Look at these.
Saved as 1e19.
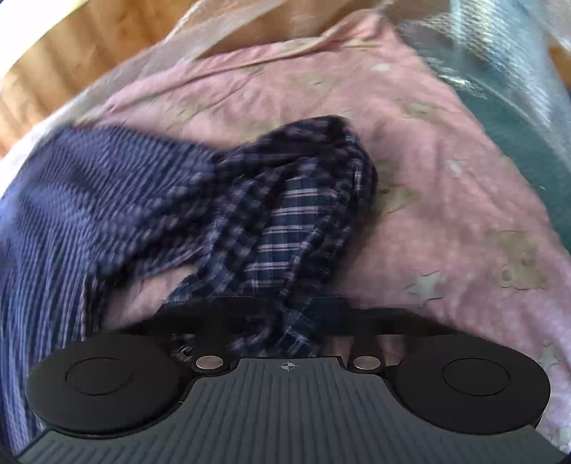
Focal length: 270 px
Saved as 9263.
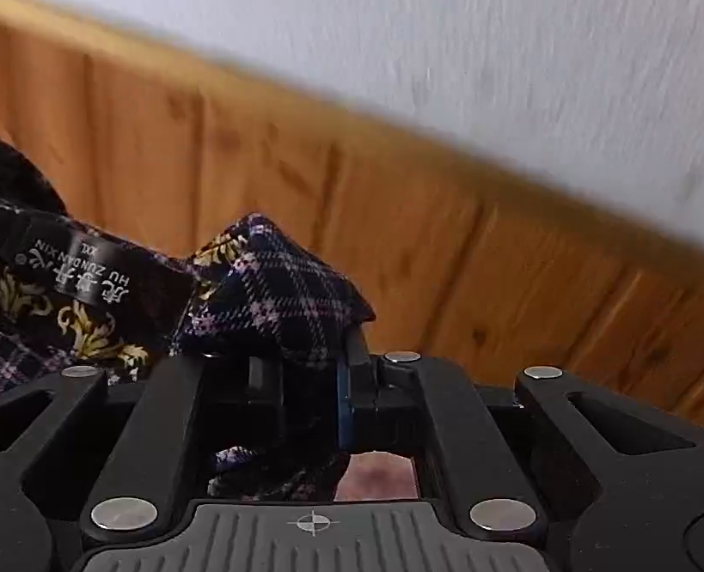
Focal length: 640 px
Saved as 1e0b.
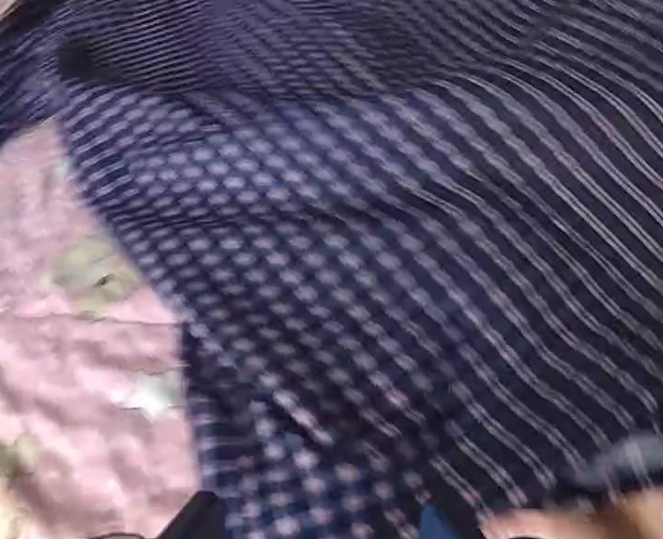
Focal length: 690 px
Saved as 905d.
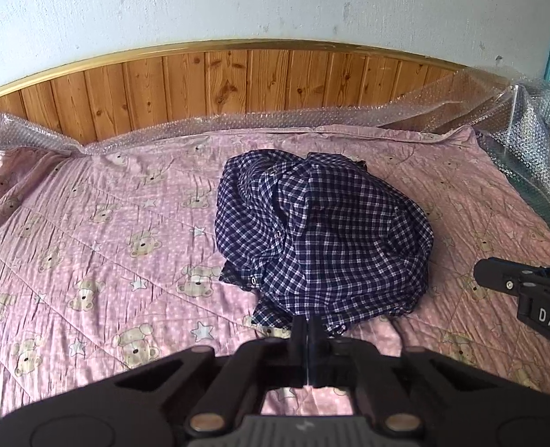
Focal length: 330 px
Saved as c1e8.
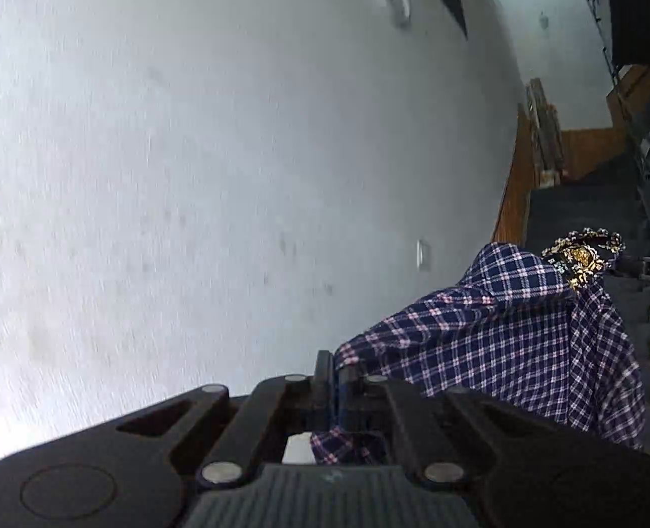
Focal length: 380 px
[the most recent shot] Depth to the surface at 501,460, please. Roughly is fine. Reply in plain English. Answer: It's 0.06m away.
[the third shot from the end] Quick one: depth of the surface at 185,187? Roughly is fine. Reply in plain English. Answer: That's 0.32m.
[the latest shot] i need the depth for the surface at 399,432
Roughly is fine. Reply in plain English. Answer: 0.08m.
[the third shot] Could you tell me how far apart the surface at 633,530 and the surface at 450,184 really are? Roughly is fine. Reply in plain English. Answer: I get 0.16m.
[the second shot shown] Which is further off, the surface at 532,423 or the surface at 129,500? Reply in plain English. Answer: The more distant is the surface at 532,423.
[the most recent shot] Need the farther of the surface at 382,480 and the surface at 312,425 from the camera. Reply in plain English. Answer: The surface at 312,425 is deeper.
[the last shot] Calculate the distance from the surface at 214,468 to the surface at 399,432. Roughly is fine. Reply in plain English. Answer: That's roughly 0.04m.
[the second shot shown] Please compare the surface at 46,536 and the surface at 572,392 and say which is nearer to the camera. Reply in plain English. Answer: The nearer one is the surface at 46,536.
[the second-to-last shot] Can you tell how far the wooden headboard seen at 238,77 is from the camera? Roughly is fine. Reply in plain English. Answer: Estimated at 0.62m.
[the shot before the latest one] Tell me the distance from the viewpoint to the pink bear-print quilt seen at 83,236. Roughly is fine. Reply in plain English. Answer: Estimated at 0.46m.
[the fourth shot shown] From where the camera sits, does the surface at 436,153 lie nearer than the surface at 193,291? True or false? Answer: false
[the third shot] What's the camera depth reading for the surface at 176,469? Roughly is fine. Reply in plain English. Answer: Looks like 0.23m.
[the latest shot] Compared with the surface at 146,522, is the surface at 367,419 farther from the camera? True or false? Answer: true
